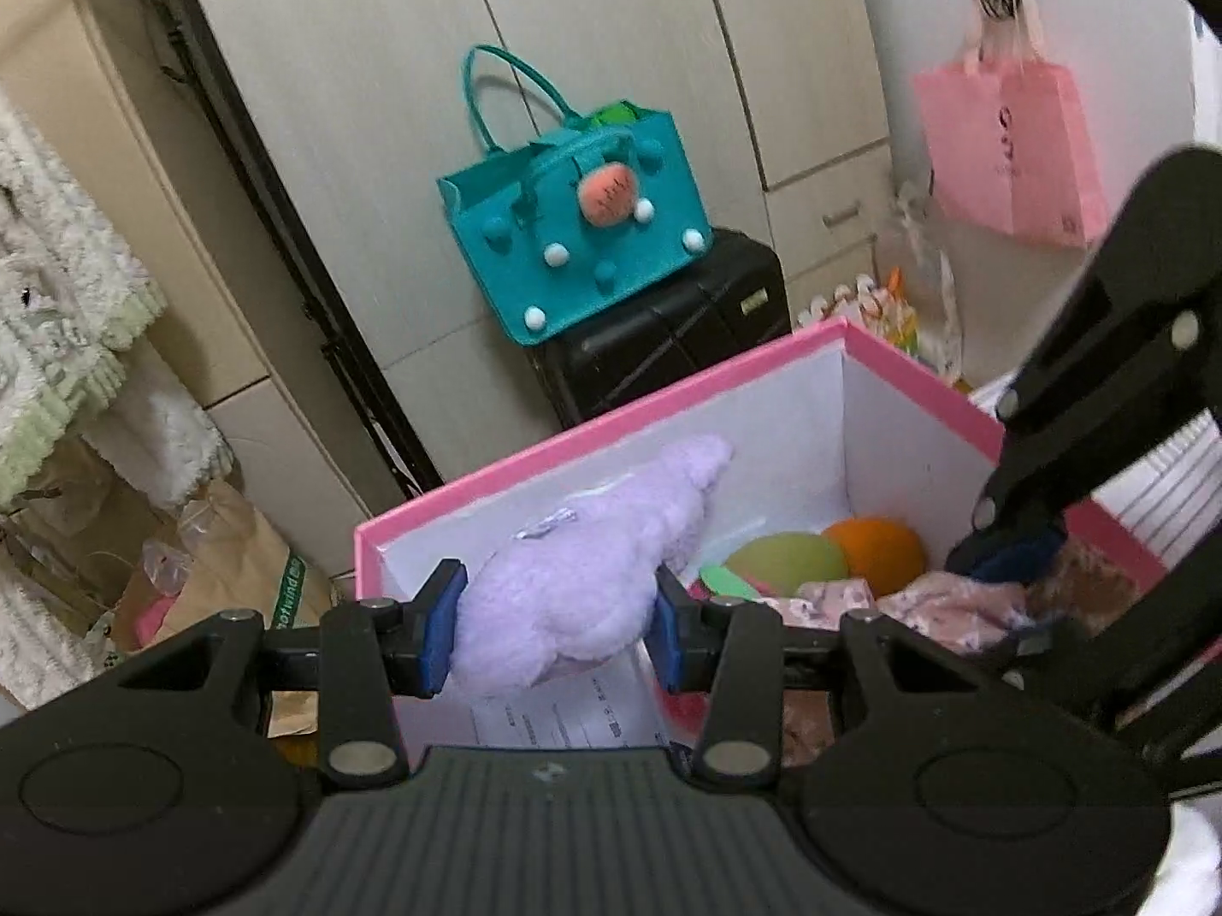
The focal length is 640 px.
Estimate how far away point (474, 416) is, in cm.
100.5
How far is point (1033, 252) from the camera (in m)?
0.811
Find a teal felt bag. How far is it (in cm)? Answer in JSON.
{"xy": [581, 229], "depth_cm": 71.9}
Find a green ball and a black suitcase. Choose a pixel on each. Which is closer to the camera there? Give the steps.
Green ball: pixel (788, 558), depth ≈ 22.8 cm
Black suitcase: pixel (676, 333), depth ≈ 78.2 cm
Compare the depths: 22.8 < 78.2
Closer to the camera: green ball
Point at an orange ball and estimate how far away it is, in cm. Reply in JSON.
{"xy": [875, 550], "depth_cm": 22.7}
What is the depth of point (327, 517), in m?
1.132
